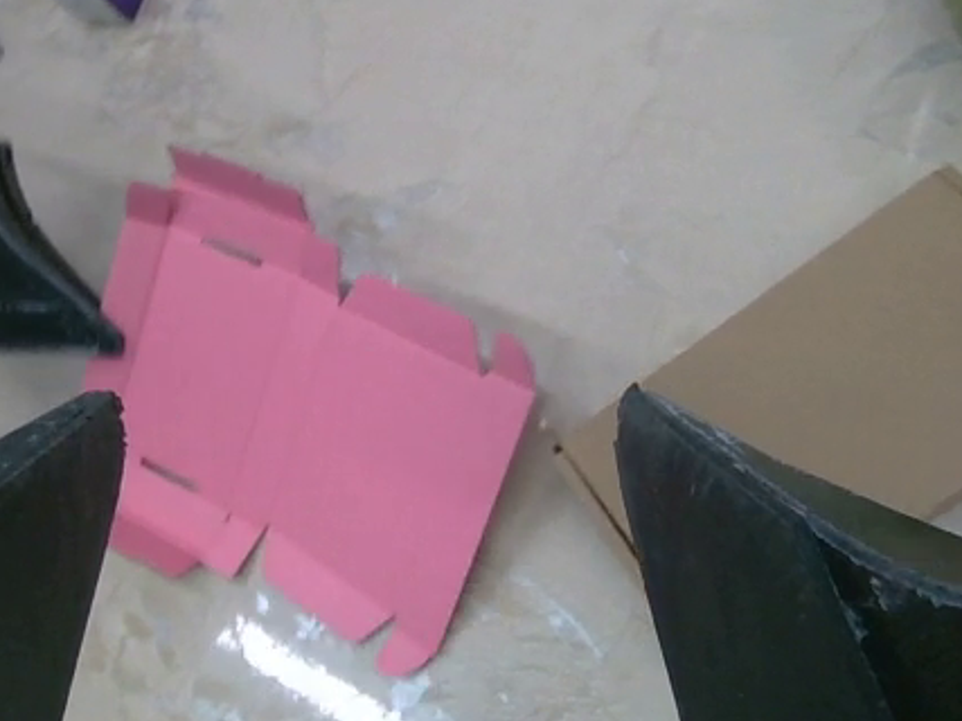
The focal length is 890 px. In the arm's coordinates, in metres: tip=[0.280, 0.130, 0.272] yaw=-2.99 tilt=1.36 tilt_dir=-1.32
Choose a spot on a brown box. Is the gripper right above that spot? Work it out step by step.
Brown box: at (904, 368)
Where the gripper would land: (628, 593)
Error right in the image ~ 0.110 m
Error up in the image ~ 0.060 m
Image right, in the arm's axes = (cos(yaw), sin(yaw)) = (cos(-2.99), sin(-2.99)) = (-0.989, -0.151)
Image up, in the arm's axes = (-sin(yaw), cos(yaw)) = (0.151, -0.989)
Move = error right * image right + error up * image up = 0.110 * (-0.989, -0.151) + 0.060 * (0.151, -0.989) = (-0.100, -0.076) m
New position = tip + move = (0.280, 0.130) + (-0.100, -0.076) = (0.180, 0.054) m
Length of the move = sqrt((-0.100)**2 + (-0.076)**2) = 0.126 m
Lined up (within 0.02 m)? 0.126 >= 0.02, so no
